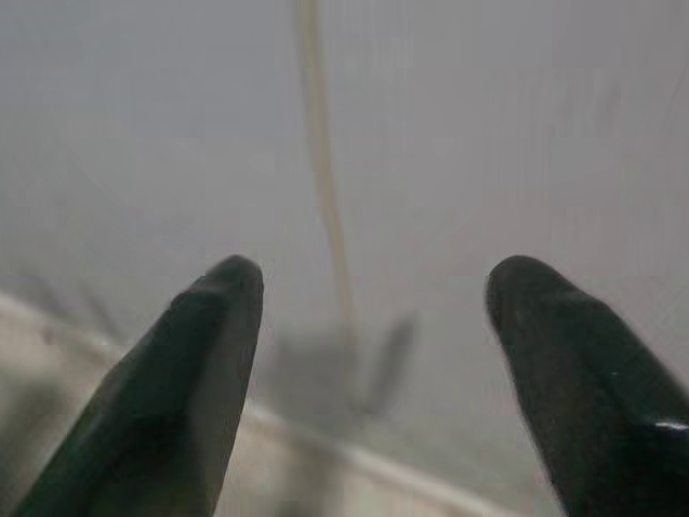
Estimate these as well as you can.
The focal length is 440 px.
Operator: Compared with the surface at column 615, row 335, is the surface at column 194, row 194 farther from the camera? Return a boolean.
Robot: True
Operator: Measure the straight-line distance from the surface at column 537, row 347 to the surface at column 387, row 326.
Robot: 5.5 in
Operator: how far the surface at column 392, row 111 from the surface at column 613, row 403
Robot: 4.0 in
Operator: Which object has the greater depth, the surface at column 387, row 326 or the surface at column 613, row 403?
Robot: The surface at column 387, row 326
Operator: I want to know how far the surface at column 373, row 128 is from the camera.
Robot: 5.5 in
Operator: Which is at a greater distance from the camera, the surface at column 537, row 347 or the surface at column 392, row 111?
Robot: The surface at column 392, row 111
